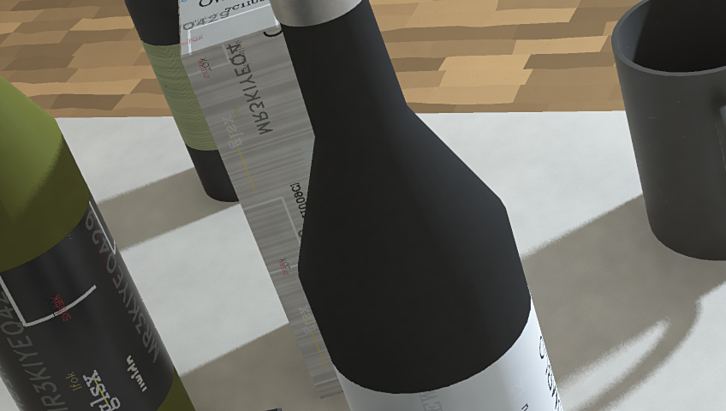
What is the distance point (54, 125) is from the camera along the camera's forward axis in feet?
2.115

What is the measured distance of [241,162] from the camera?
0.655 m

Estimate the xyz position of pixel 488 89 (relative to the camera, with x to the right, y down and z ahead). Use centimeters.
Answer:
(18.4, -17.0, 215.0)

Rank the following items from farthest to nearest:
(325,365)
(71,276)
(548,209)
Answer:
(548,209), (325,365), (71,276)

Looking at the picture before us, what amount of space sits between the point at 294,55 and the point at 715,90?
0.943ft

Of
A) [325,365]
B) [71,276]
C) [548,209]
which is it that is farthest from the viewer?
[548,209]

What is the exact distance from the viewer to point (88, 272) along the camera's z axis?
2.153ft

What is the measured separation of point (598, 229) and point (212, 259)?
0.751ft

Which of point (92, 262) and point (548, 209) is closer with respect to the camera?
point (92, 262)

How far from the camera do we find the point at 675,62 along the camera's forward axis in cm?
76.3

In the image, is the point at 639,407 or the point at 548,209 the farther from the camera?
the point at 548,209

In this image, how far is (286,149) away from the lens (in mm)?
655

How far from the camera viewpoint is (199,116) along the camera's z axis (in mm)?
869

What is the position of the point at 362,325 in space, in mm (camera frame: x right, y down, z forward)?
(0, 40, 487)

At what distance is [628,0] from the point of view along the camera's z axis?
224.0cm

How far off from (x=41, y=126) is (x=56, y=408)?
0.452ft

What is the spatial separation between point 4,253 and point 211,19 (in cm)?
13.5

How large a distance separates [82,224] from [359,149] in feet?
0.730

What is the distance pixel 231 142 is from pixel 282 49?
51mm

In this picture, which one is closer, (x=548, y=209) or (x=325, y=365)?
(x=325, y=365)

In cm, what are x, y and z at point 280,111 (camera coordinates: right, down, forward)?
(-3.6, -4.1, 64.3)

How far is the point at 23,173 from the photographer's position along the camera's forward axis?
0.620 meters

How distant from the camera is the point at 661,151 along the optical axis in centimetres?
71.4
